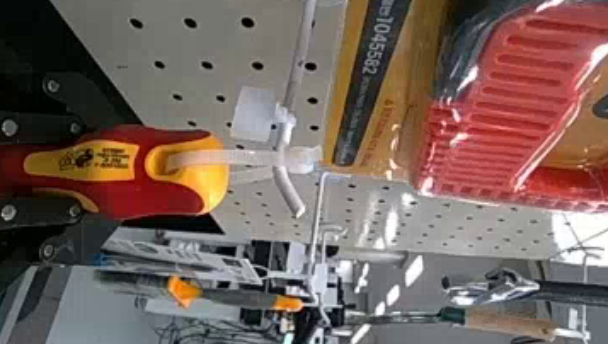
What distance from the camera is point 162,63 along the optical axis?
214 mm

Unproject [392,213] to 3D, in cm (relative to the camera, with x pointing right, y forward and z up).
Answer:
(8.9, 37.9, -4.2)

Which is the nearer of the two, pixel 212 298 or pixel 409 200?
pixel 409 200

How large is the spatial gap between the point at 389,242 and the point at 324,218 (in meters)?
0.10

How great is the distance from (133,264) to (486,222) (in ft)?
1.08

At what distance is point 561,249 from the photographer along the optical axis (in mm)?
439

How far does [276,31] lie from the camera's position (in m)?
0.18

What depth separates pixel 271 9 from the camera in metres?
0.17

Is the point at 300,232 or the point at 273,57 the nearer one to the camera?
the point at 273,57

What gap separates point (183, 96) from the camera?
0.769 feet

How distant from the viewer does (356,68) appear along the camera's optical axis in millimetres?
91

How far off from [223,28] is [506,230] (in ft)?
1.16

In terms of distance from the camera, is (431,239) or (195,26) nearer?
(195,26)

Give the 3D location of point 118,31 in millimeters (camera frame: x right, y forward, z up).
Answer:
(-98, 189, 75)

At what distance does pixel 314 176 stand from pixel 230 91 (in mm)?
119

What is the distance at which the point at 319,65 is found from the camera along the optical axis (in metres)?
0.20

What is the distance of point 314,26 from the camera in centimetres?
17.8

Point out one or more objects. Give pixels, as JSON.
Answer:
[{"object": "red-and-yellow screwdriver", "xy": [120, 172]}]
